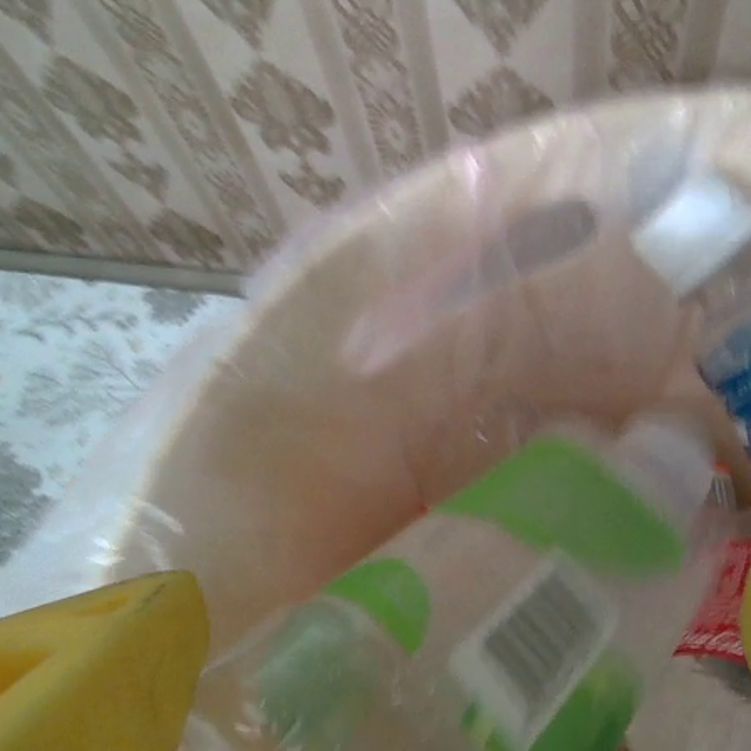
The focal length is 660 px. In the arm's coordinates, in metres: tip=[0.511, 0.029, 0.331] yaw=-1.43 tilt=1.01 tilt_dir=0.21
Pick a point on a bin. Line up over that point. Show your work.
Bin: pixel (433, 170)
Going straight down, the gripper lands at: (533, 722)
Gap right in the picture ≈ -0.009 m
Gap up in the picture ≈ 0.104 m
Picture right, in the arm's axes = (cos(yaw), sin(yaw)) = (cos(-1.43), sin(-1.43)) = (0.140, -0.990)
Picture up, in the arm's axes = (-sin(yaw), cos(yaw)) = (0.990, 0.140)
Move = gap right × picture right + gap up × picture up = -0.009 × (0.140, -0.990) + 0.104 × (0.990, 0.140) = (0.102, 0.023) m
Goal = tip + move = (0.511, 0.029) + (0.102, 0.023) = (0.613, 0.052) m
Distance to move = √(0.102² + 0.023²) = 0.105 m
Already lined up (within 0.02 m)? 0.105 ≥ 0.02, so no
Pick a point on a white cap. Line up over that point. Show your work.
White cap: pixel (698, 235)
Going straight down, the gripper lands at: (533, 722)
Gap right in the picture ≈ 0.055 m
Gap up in the picture ≈ 0.091 m
Picture right, in the arm's axes = (cos(yaw), sin(yaw)) = (cos(-1.43), sin(-1.43)) = (0.140, -0.990)
Picture up, in the arm's axes = (-sin(yaw), cos(yaw)) = (0.990, 0.140)
Move = gap right × picture right + gap up × picture up = 0.055 × (0.140, -0.990) + 0.091 × (0.990, 0.140) = (0.098, -0.042) m
Goal = tip + move = (0.511, 0.029) + (0.098, -0.042) = (0.609, -0.013) m
Distance to move = √(0.098² + (-0.042)²) = 0.107 m
Already lined up (within 0.02 m)? 0.107 ≥ 0.02, so no
